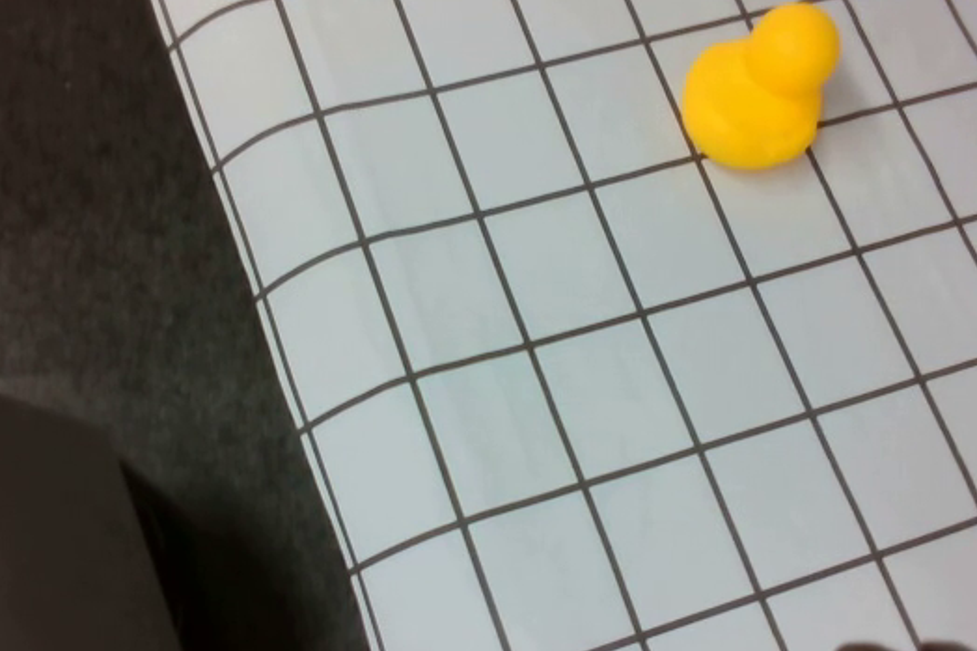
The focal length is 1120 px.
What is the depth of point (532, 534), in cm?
34.8
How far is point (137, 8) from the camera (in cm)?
132.2
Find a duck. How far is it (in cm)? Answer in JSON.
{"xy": [769, 88], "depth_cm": 37.5}
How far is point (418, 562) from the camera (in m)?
0.342
